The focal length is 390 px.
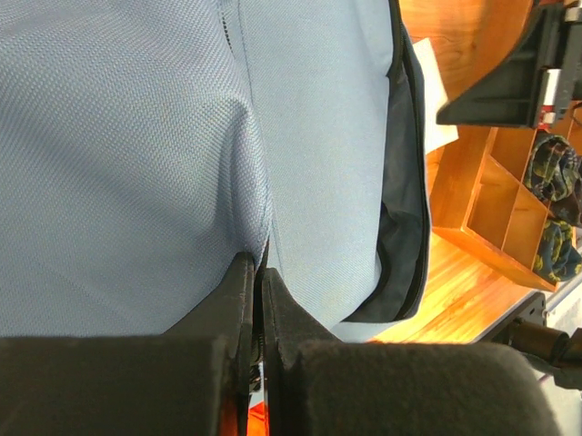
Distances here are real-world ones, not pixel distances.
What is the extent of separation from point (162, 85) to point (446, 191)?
0.385m

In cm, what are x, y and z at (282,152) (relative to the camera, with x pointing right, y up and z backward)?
(-0.5, 3.5, -21.0)

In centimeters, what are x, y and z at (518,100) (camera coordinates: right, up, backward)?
(20.4, 10.6, -36.6)

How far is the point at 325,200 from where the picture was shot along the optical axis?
0.755 feet

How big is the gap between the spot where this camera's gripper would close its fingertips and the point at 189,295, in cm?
3.1

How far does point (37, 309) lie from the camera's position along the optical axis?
13.6 cm

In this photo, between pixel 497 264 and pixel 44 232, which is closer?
pixel 44 232

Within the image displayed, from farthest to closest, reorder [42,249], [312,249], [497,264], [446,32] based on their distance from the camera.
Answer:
[497,264], [446,32], [312,249], [42,249]

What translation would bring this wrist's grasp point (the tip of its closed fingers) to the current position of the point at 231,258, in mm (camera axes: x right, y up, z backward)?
(-11, 5, -1)

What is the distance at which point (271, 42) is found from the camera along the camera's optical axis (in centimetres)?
20.8

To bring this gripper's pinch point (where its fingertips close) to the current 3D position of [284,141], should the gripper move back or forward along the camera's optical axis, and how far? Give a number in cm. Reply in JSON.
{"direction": "forward", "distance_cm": 6.2}

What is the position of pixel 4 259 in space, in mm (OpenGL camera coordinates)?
(-98, -14, -126)

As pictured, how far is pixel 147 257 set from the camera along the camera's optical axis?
144mm

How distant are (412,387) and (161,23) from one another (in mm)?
141

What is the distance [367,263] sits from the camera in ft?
0.862

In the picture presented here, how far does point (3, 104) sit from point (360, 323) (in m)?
0.264

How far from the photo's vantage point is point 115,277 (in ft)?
0.470

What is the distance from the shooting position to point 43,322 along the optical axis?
0.139 m

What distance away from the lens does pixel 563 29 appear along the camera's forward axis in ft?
1.100

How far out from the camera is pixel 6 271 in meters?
0.127

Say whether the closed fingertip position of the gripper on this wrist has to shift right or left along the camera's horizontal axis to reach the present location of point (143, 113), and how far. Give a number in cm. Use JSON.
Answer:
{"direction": "left", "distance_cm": 3.6}

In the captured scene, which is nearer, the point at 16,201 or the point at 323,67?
the point at 16,201

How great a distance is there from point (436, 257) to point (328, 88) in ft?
1.018

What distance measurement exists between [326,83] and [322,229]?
0.086 m

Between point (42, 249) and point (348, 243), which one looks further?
point (348, 243)

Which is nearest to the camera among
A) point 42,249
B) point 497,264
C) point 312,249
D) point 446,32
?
point 42,249

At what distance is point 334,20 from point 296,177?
0.321 feet
